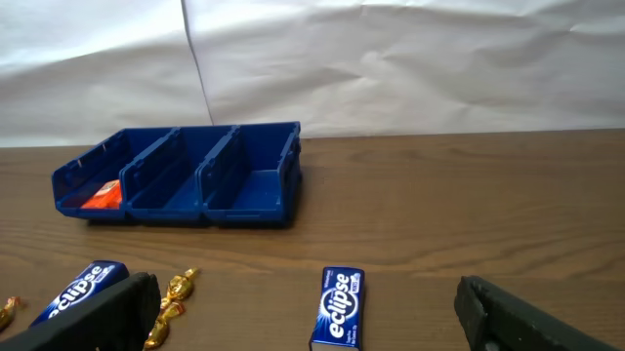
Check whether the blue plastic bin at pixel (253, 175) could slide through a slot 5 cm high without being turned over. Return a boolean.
False
